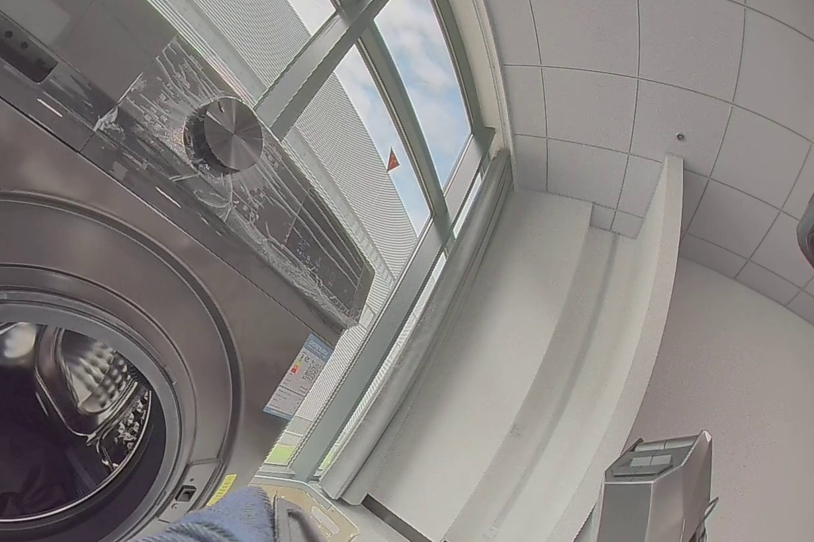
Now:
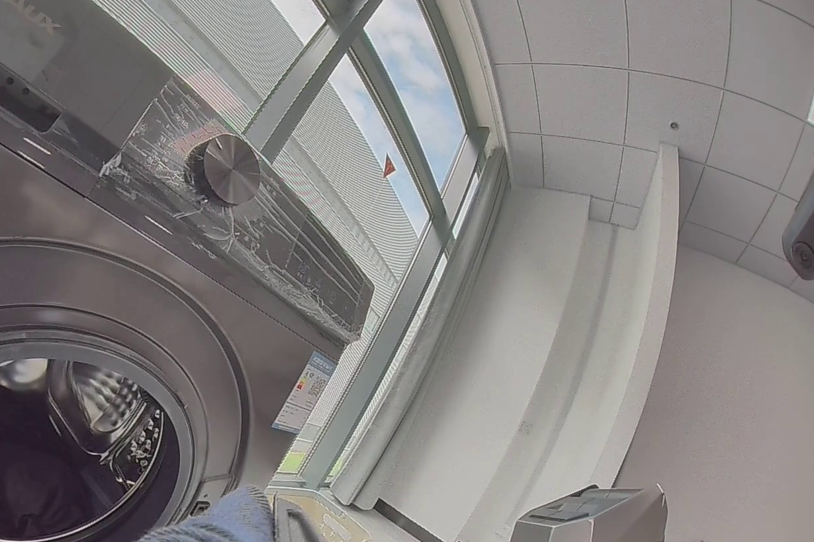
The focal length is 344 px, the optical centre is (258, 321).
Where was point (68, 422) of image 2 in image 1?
[55, 400]
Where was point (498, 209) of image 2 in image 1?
[500, 210]
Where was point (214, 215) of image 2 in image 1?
[213, 180]
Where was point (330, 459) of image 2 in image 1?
[320, 451]
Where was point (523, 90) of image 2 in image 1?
[531, 93]
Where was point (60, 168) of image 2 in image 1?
[55, 122]
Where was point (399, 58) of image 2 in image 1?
[408, 54]
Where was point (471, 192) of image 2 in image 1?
[474, 191]
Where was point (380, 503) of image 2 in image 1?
[368, 499]
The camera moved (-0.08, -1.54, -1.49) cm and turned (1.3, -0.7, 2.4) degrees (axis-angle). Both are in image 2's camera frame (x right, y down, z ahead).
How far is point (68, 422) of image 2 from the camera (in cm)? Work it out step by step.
Match in image 1: (55, 400)
Lens distortion: too large to triangulate
Depth ≈ 53.7 cm
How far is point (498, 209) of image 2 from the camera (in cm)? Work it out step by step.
Match in image 1: (500, 210)
Lens distortion: too large to triangulate
Depth ≈ 237.0 cm
